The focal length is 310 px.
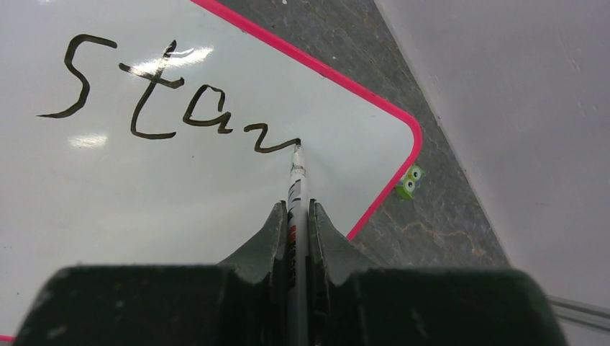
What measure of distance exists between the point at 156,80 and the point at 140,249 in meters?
0.12

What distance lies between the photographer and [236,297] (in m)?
0.04

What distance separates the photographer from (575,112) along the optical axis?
389 mm

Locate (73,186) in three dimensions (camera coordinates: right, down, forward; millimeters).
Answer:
(-138, 7, 184)

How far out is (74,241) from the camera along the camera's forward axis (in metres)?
0.20

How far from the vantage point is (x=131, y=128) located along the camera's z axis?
170 millimetres

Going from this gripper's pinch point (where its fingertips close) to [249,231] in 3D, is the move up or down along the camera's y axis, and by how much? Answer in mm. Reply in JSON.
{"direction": "down", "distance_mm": 23}

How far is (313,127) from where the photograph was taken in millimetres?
184

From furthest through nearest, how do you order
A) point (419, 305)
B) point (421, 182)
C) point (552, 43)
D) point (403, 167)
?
point (421, 182) → point (552, 43) → point (403, 167) → point (419, 305)

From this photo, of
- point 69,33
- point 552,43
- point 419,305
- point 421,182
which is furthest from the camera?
point 421,182

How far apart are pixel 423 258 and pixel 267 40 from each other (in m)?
0.42

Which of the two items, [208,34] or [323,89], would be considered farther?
[323,89]

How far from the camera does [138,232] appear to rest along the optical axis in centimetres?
20.7

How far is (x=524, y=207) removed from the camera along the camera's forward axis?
51.0 centimetres

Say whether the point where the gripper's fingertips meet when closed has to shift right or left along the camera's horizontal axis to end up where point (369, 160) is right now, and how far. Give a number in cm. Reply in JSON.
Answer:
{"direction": "right", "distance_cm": 4.4}

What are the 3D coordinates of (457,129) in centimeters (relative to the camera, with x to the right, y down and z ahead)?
(26.1, -7.6, 52.5)

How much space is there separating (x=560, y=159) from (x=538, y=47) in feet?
0.53

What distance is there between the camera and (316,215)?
0.384ft

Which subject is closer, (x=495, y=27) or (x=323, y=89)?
(x=323, y=89)

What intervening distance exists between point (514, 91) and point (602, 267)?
0.997 ft

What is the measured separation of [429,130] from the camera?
0.51 m

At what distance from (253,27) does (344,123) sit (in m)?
0.07

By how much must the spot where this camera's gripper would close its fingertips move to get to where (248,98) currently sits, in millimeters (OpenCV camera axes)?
(-28, -58, 20)

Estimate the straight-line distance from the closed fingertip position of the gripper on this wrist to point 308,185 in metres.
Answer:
0.06

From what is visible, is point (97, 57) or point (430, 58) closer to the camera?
point (97, 57)

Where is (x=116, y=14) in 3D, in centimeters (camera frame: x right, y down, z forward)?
(-8.6, -7.4, 14.2)

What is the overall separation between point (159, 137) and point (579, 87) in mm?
468
